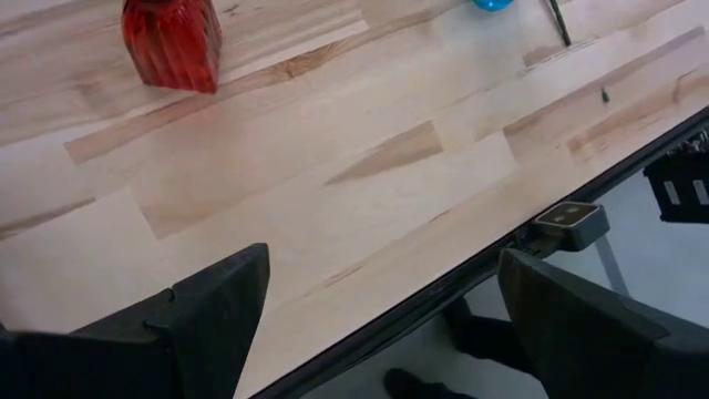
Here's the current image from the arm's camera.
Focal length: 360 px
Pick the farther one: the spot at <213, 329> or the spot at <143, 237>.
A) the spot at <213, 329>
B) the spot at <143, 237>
B
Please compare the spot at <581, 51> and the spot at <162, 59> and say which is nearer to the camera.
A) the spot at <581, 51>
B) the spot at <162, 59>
B
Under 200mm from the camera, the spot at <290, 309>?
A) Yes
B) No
B
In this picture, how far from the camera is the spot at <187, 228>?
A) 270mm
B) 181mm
A
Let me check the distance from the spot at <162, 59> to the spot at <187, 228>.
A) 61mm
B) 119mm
B
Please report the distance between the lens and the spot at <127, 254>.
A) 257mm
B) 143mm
A
